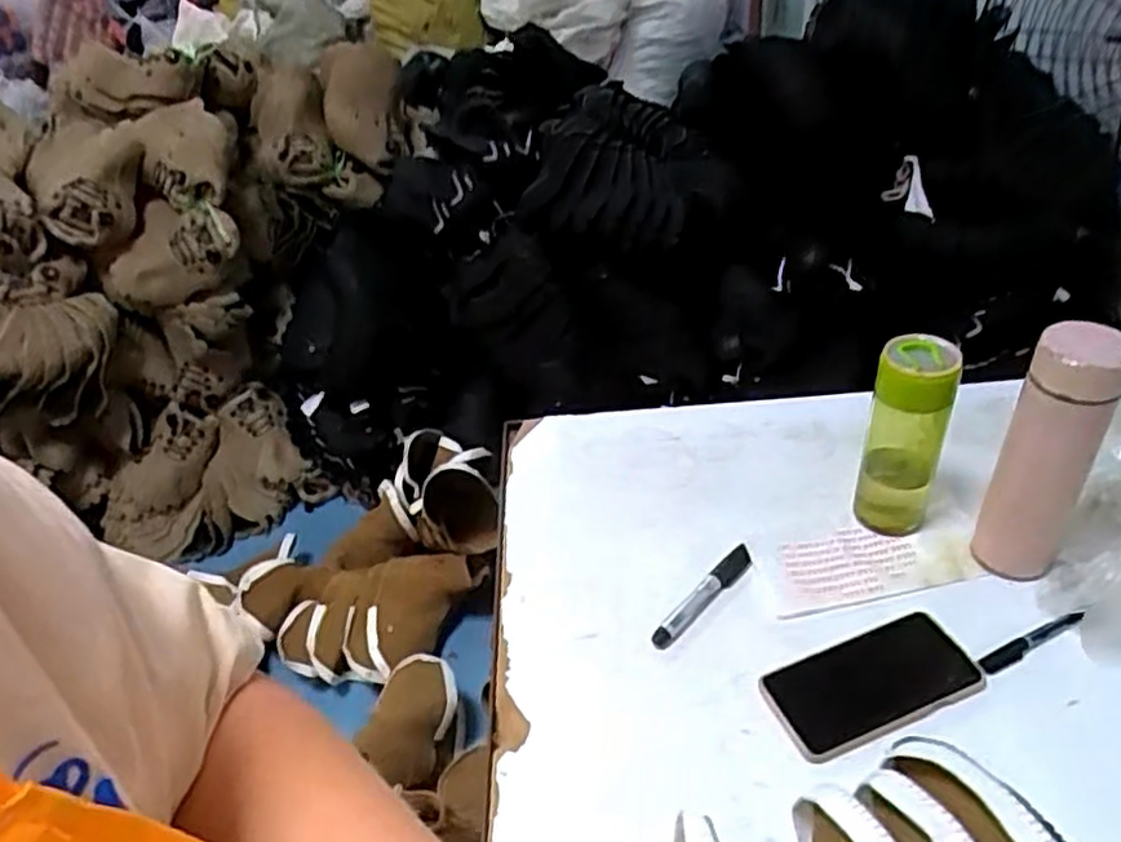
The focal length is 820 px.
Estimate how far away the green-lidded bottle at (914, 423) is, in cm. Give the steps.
Edges: (928, 334), (879, 533)
Actual size across the line of sight ≈ 18.7 cm
Apparent size = sqrt((928 - 879)^2 + (533 - 334)^2) = 205 px
Depth = focal length * actual size / apparent size = 820 * 18.7 / 205 = 74.8 cm
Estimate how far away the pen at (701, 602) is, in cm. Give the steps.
Edges: (653, 645), (749, 551)
Actual size across the line of sight ≈ 12.1 cm
Apparent size = sqrt((749 - 653)^2 + (645 - 551)^2) = 134 px
Depth = focal length * actual size / apparent size = 820 * 12.1 / 134 = 74.0 cm
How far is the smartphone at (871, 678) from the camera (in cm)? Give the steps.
Edges: (783, 725), (959, 644)
Actual size across the line of sight ≈ 15.2 cm
Apparent size = sqrt((959 - 783)^2 + (725 - 644)^2) = 194 px
Depth = focal length * actual size / apparent size = 820 * 15.2 / 194 = 64.2 cm
